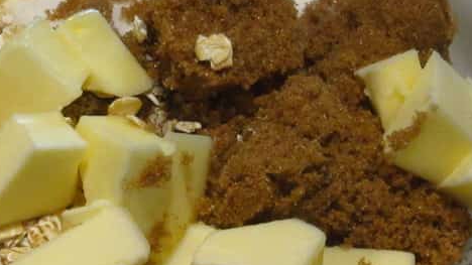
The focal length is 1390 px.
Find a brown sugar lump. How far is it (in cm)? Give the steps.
Position in the image: (331, 180)
Edges: (220, 127), (464, 244)
Span in the image = √((464 − 220)² + (244 − 127)²) = 271 px
Real span ≈ 6.6 cm
Distance = focal length × real span / span in the image = 1390 × 6.6 / 271 = 33.9 cm
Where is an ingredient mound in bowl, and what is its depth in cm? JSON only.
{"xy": [125, 156], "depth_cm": 33.4}
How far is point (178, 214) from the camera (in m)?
0.344
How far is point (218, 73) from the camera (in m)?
0.356
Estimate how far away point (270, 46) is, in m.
0.359
